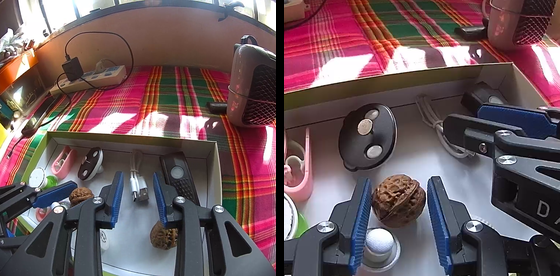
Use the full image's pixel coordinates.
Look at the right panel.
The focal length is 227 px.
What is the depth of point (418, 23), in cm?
28.3
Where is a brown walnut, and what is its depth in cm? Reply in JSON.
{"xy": [398, 201], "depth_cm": 11.1}
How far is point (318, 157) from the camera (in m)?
0.145
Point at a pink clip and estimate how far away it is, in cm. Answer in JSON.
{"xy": [292, 166], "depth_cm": 12.7}
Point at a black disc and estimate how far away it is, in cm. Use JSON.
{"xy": [367, 137], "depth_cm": 13.8}
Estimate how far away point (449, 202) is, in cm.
9.4
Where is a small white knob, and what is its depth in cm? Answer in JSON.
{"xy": [380, 243], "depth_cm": 9.1}
